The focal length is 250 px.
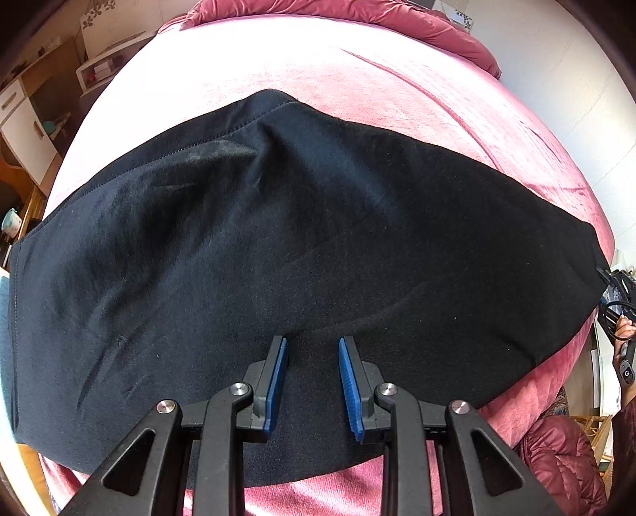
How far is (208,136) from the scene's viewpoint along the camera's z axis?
7.47 inches

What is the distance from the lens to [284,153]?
18.4 cm

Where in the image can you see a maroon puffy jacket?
(564,464)

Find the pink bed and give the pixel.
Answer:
(357, 79)

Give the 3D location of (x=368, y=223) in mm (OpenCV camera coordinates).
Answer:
(39, -39, 171)

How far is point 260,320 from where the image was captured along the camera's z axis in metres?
0.147

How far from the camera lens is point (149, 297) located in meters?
0.151

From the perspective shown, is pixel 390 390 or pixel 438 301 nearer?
pixel 390 390

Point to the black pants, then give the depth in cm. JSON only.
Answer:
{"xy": [310, 246], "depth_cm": 16.2}

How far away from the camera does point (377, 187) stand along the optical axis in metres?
0.174

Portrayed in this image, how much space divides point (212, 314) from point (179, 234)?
68 millimetres

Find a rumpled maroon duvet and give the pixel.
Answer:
(357,15)

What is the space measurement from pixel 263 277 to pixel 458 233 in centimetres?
15.0

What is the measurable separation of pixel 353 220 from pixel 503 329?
145mm

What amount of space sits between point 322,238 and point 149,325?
141mm

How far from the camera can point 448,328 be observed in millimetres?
145

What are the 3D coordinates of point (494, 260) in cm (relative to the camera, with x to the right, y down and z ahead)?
(14.7, -1.4, 16.0)

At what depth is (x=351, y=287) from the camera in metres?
0.156

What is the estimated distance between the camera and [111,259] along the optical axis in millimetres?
146

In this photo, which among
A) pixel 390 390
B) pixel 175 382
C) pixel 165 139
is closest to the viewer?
pixel 390 390

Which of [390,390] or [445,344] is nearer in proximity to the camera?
[390,390]
